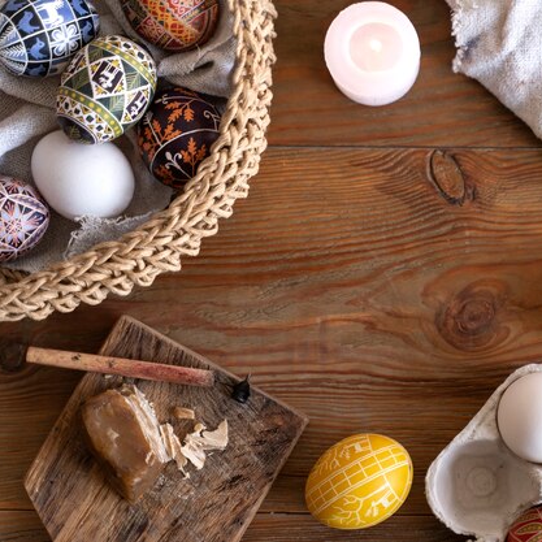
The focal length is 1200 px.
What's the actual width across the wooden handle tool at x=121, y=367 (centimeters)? 0.9 centimeters wide.
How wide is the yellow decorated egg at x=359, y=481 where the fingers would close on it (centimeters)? I'd put it at 4.5 centimeters.
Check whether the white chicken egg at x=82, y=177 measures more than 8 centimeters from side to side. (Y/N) N.
